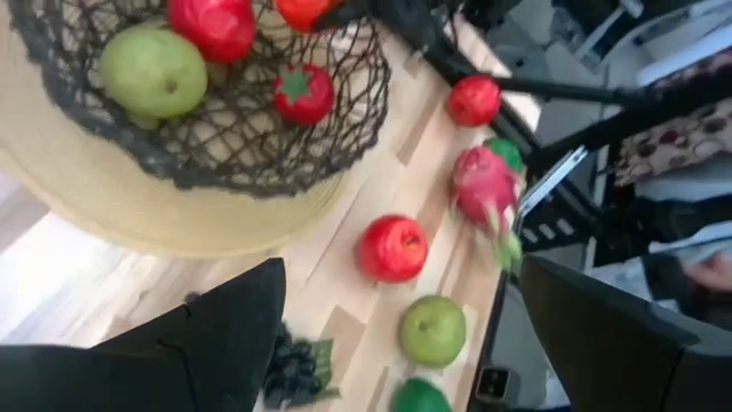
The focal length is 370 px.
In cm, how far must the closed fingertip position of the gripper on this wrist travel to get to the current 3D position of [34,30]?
29.2

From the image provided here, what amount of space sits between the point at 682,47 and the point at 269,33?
4.01 meters

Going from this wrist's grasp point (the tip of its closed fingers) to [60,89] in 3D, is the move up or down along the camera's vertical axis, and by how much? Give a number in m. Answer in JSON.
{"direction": "up", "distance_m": 0.096}

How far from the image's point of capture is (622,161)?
7.719 feet

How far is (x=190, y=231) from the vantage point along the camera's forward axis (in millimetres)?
352

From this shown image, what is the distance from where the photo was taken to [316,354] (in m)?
0.38

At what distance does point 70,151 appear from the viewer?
31.6cm

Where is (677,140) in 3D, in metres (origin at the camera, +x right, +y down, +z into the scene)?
(1.808, -0.409, 2.152)

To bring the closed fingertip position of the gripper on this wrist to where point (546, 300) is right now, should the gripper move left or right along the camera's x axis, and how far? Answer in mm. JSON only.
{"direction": "right", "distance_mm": 34}

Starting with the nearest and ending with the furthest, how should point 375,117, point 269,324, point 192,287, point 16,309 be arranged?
point 269,324
point 16,309
point 192,287
point 375,117

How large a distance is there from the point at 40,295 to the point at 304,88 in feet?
0.94

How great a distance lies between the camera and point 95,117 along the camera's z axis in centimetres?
24.1

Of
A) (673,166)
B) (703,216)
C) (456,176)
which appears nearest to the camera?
(456,176)

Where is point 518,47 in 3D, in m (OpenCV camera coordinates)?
(1.013, -1.104, 2.504)

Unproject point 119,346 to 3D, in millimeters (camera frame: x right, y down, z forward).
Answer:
(-41, 22, 60)

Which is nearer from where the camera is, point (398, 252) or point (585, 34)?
point (398, 252)

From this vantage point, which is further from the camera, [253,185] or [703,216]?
[703,216]

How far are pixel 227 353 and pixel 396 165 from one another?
18.51 inches

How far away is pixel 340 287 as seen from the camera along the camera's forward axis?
16.78 inches

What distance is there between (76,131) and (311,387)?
31.1 cm

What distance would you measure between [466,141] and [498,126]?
100 mm

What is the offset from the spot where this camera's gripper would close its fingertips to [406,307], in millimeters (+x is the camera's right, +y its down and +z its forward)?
(37, 105, 361)

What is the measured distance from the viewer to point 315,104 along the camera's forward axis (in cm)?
39.1

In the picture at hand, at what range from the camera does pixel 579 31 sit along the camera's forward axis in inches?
83.69

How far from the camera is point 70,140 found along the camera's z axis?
1.043ft

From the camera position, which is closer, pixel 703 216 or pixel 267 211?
pixel 267 211

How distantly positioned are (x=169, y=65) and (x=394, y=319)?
1.162ft
